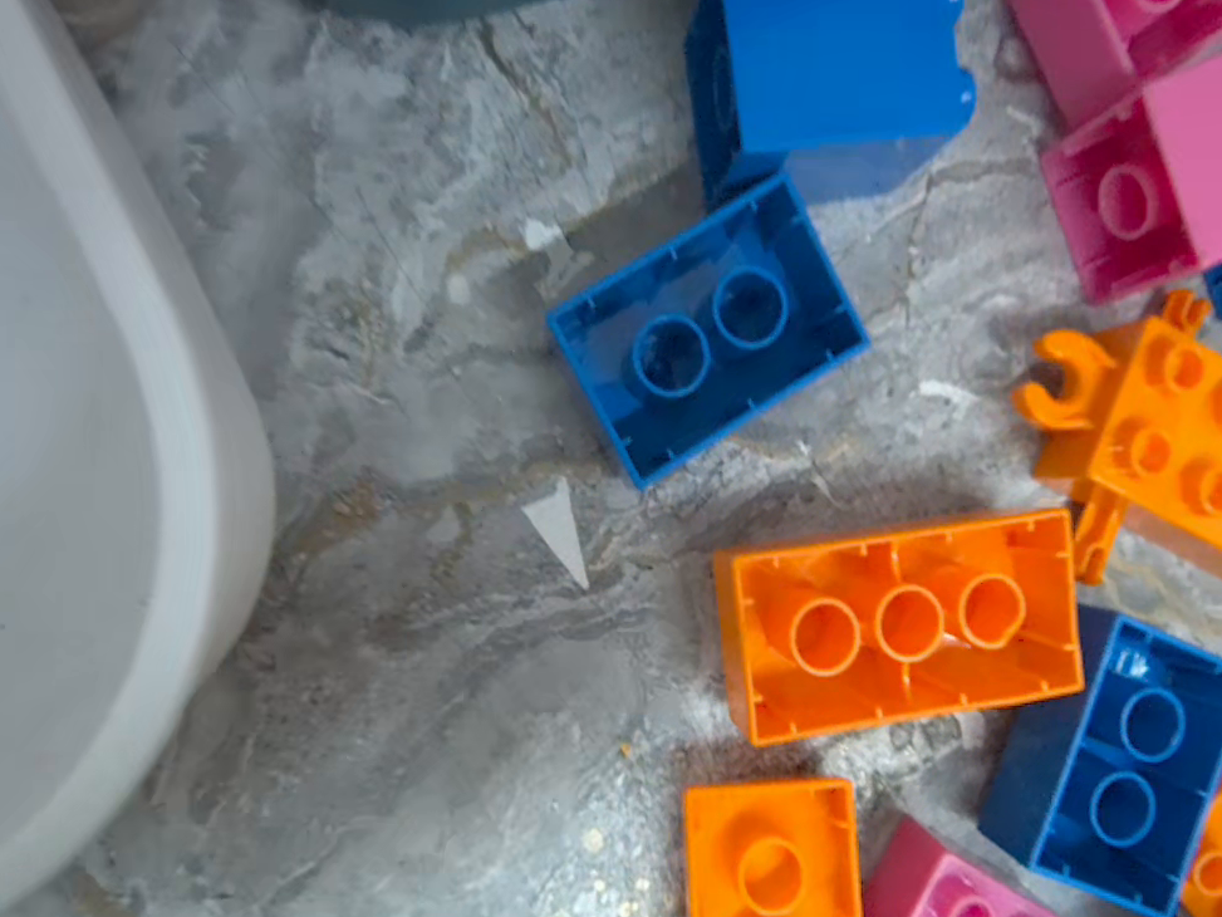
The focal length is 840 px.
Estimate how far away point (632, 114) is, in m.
0.163
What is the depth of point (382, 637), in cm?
16.0
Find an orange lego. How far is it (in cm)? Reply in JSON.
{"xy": [878, 629], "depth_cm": 15.2}
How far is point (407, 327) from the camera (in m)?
0.158
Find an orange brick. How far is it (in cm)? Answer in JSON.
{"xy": [1188, 451], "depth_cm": 16.2}
